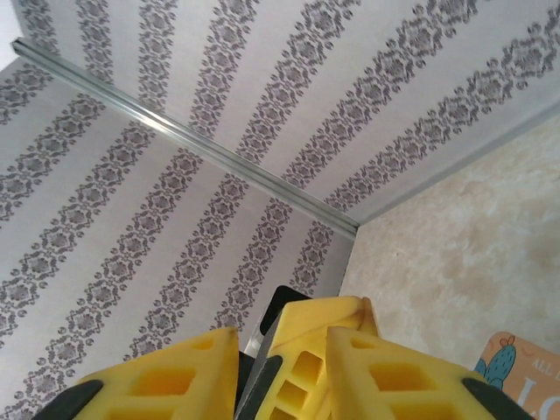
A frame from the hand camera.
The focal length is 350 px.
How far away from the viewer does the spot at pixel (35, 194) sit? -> Approximately 728 mm.
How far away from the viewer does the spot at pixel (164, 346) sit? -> Approximately 720 mm.
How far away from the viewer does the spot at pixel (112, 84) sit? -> Approximately 849 mm.
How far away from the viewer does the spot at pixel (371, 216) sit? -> Approximately 865 mm.
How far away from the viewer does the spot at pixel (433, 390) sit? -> Approximately 61 mm.
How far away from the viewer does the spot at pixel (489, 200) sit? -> Approximately 505 mm.
